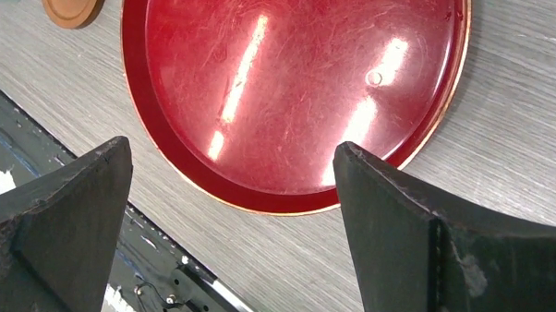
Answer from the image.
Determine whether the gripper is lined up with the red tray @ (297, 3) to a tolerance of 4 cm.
no

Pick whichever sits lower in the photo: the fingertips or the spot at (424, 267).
the spot at (424, 267)

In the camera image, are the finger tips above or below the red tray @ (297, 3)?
below

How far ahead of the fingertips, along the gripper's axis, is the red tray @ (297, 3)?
18.7 cm

